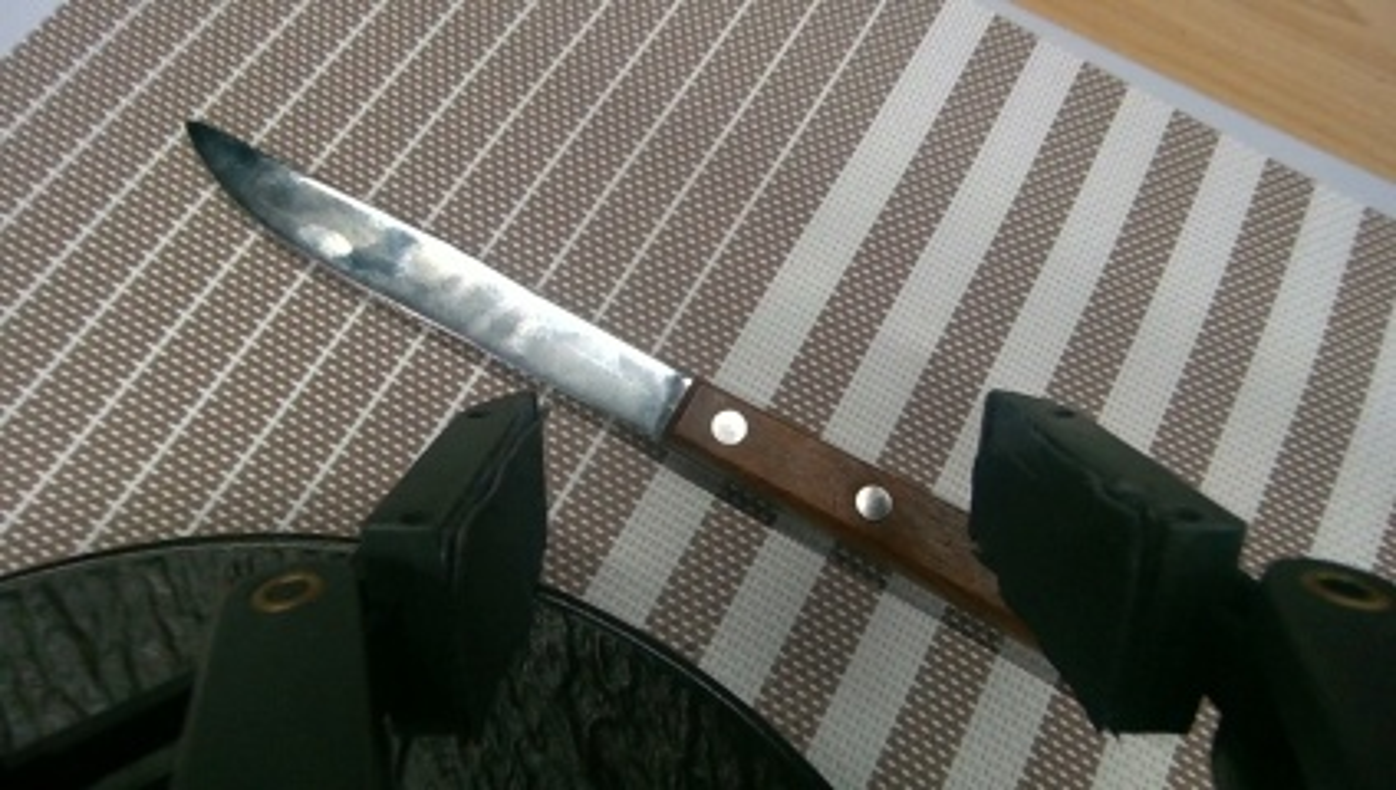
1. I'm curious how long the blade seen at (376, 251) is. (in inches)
4.1
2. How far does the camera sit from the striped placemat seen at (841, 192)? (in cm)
14.9
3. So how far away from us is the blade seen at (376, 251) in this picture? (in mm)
134
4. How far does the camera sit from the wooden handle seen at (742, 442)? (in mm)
125
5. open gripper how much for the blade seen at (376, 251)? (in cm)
1.4
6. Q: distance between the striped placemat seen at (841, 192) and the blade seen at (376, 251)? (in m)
0.093
